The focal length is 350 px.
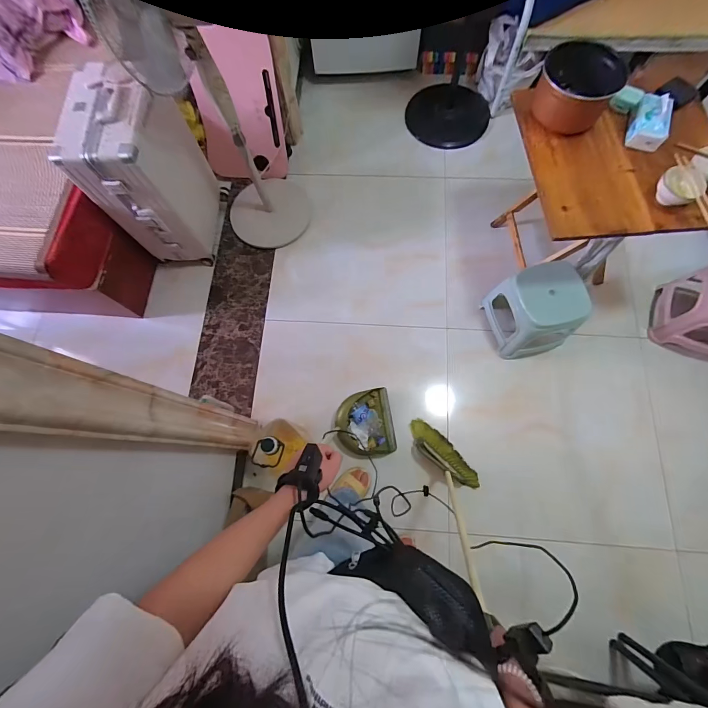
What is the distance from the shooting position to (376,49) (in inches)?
72.32

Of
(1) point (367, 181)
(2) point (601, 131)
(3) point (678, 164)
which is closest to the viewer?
(3) point (678, 164)

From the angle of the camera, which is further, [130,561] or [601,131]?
[601,131]

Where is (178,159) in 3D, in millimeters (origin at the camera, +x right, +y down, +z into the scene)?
(-662, -736, 1322)

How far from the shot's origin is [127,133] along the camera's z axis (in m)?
1.076

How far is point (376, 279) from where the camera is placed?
1.670 metres

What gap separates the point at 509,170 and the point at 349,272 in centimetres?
103.4

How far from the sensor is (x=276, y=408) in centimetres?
149.2

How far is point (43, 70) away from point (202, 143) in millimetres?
638

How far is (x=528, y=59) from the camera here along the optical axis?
1.642 metres

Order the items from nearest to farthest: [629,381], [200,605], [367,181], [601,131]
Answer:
1. [200,605]
2. [601,131]
3. [629,381]
4. [367,181]

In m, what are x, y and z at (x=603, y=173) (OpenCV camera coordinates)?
(0.783, -0.565, 1.098)

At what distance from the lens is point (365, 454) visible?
1.341 metres

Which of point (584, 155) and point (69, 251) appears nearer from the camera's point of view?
point (584, 155)

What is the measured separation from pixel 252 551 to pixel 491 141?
213.6 cm

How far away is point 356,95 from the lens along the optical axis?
191.1 centimetres

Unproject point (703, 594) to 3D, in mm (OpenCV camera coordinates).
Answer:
(1188, 818, 1190)

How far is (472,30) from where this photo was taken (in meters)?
1.734

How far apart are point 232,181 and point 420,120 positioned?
1.047m

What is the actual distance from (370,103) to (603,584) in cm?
242.2

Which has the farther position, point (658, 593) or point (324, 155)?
point (324, 155)

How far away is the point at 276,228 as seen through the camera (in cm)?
166.9

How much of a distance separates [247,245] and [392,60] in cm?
128.2
